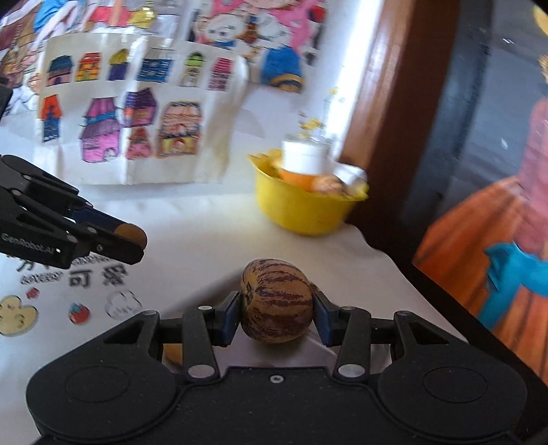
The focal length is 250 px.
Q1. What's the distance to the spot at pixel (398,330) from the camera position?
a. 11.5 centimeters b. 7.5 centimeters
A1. b. 7.5 centimeters

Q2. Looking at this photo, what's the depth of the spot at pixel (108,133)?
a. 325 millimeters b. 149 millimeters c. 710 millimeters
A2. a. 325 millimeters

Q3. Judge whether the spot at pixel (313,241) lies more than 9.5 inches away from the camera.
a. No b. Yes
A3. b. Yes

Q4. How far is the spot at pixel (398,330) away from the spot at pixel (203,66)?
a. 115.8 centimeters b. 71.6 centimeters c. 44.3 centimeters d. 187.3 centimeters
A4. c. 44.3 centimeters

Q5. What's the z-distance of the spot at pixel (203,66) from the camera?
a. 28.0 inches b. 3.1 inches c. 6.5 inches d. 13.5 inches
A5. d. 13.5 inches

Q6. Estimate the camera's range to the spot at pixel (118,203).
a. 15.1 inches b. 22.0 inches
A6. a. 15.1 inches

